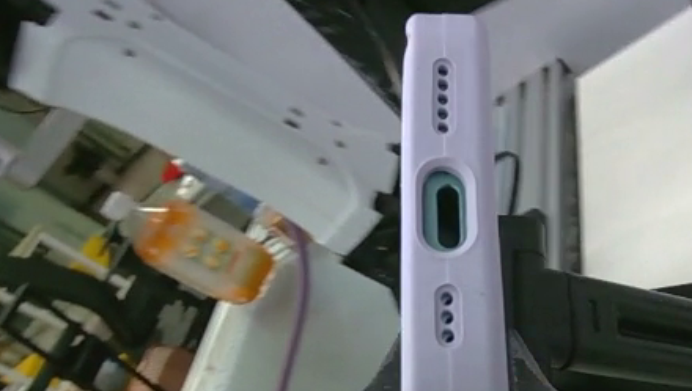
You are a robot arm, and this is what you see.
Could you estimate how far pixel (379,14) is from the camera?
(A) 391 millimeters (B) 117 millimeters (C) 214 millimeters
C
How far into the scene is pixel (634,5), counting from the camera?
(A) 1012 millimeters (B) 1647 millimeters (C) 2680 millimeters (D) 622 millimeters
D
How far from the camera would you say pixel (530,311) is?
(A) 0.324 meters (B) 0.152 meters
B
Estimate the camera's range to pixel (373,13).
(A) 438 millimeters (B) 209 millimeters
B
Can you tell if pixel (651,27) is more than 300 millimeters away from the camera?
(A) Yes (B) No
A
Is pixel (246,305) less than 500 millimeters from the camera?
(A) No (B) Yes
A
